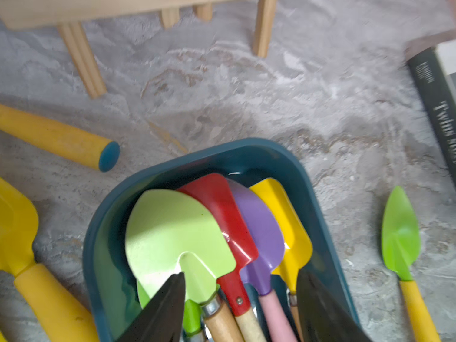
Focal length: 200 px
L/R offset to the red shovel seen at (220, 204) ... Left 0.018 m.
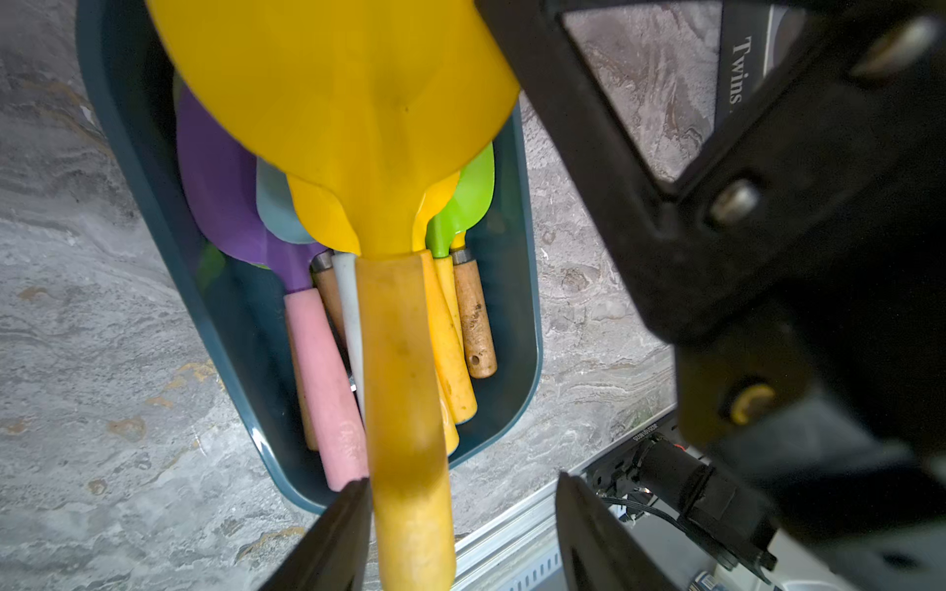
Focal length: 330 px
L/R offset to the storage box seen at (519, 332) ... Right 0.037 m.
